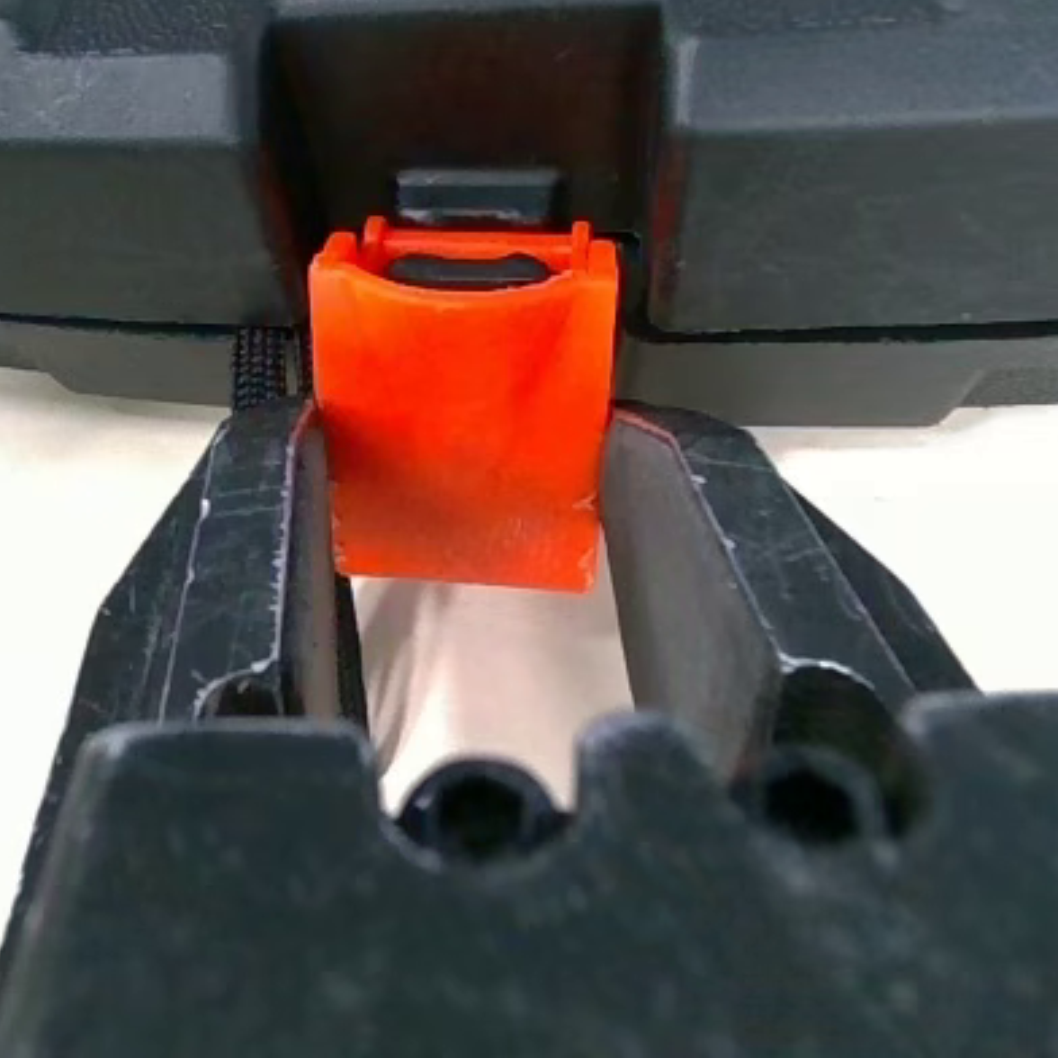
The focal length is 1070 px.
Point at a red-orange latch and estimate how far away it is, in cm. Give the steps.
Pixel: (462, 398)
Edges: (319, 400), (607, 408)
Span in pixels = √((607 - 319)² + (408 - 400)²) = 288 px
Actual span ≈ 2.7 cm
Depth = focal length · actual span / span in pixels = 1070 · 2.7 / 288 = 10.0 cm
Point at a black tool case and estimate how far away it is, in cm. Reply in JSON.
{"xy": [55, 47], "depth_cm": 9.5}
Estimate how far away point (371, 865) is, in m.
0.05
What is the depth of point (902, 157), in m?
0.09
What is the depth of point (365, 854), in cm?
5.2
